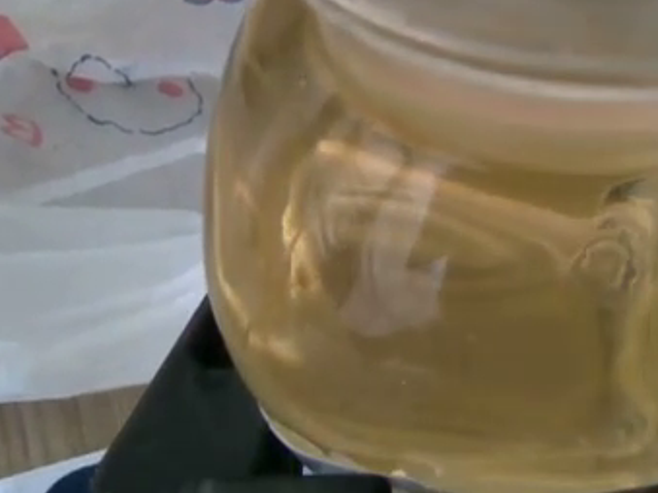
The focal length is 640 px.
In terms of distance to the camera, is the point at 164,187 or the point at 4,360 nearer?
the point at 4,360

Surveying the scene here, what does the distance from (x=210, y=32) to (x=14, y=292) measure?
175 millimetres

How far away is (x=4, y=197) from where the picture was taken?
26.9 cm

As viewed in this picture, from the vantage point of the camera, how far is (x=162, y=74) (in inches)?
13.47

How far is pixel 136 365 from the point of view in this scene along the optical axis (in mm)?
222

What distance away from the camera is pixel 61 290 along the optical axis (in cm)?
24.5

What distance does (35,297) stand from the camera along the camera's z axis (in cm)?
23.5

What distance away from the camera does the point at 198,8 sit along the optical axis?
0.34m

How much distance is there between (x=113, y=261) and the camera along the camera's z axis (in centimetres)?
27.0

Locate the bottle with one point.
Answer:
[548, 284]

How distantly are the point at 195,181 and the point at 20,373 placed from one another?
0.15 metres

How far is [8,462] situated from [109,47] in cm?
19.2

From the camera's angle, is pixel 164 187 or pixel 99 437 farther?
pixel 164 187

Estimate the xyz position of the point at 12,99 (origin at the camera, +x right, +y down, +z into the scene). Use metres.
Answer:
(-0.132, -0.063, 0.293)

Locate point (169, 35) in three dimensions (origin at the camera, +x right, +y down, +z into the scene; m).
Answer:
(-0.079, -0.108, 0.336)

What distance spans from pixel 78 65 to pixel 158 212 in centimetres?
8.3

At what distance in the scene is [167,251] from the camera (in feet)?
0.94
